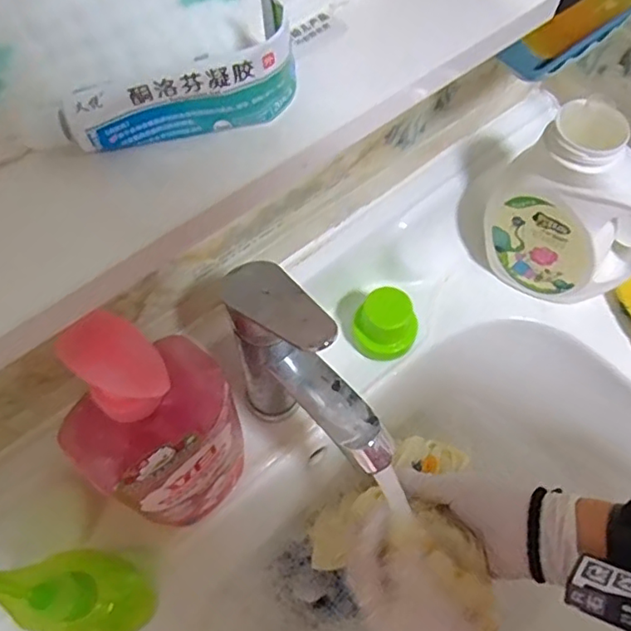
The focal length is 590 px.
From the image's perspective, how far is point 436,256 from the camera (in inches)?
23.29

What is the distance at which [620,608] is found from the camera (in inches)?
13.60

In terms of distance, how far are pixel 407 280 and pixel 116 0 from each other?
0.427 m

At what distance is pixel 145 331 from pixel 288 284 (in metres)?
0.125

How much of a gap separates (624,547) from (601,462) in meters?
0.219

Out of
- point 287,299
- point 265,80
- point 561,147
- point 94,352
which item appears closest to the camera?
point 265,80

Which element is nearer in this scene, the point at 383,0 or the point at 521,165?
the point at 383,0

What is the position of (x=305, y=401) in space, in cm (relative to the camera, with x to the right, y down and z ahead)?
(-0.7, 5.9, 40.8)

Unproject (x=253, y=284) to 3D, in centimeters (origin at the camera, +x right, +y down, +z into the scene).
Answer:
(-3.9, -2.0, 37.9)

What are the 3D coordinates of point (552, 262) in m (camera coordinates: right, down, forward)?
(0.217, -0.048, 0.543)

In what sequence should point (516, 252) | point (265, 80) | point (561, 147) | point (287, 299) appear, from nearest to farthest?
point (265, 80)
point (287, 299)
point (561, 147)
point (516, 252)

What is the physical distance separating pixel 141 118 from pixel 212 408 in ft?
0.668

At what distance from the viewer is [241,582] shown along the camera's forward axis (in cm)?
54.2

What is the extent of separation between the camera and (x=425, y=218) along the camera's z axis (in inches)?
22.50

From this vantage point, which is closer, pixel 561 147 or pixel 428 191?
pixel 561 147

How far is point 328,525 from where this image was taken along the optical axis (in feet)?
1.857

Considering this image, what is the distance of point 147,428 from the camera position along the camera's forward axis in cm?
33.4

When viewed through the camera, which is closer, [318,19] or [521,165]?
[318,19]

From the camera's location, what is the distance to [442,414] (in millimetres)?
634

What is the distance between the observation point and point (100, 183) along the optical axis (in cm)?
19.8

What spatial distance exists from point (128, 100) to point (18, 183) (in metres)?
0.046

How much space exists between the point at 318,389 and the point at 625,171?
294mm

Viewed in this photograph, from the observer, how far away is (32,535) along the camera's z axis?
0.440 metres
